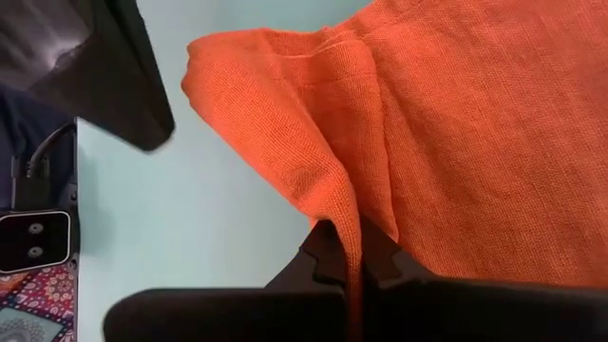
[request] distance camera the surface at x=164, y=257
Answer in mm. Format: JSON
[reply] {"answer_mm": 201}
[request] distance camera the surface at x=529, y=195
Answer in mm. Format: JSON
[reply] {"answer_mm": 107}
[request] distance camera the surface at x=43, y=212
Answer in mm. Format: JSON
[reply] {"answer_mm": 238}
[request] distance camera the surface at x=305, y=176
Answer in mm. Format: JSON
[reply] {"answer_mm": 108}
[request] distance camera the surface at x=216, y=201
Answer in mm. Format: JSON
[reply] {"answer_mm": 174}
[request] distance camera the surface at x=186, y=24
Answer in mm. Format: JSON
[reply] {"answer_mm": 185}
